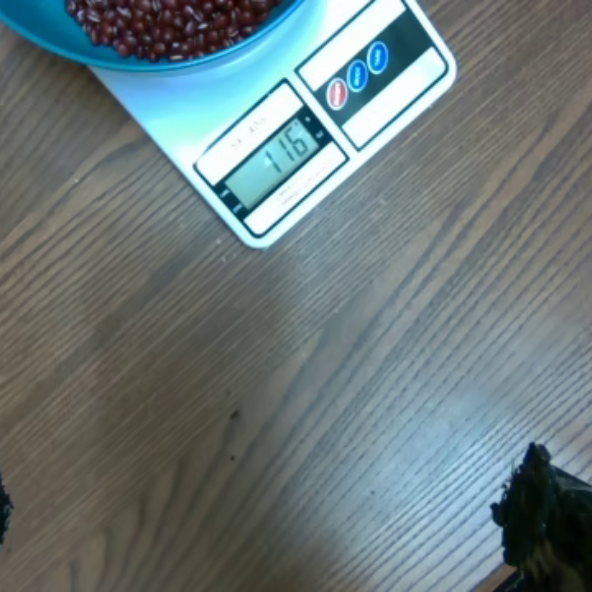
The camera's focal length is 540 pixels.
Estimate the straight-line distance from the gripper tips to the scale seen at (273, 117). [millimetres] 228mm
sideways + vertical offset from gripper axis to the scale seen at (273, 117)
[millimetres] right by 4mm / up by 33mm
